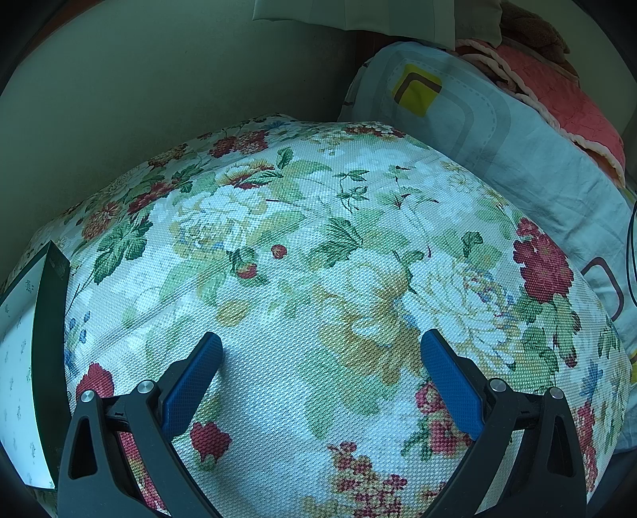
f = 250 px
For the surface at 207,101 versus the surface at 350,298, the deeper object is the surface at 207,101.
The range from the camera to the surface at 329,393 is 10 cm.
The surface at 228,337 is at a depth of 11 cm.
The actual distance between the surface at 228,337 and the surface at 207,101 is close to 40 cm.
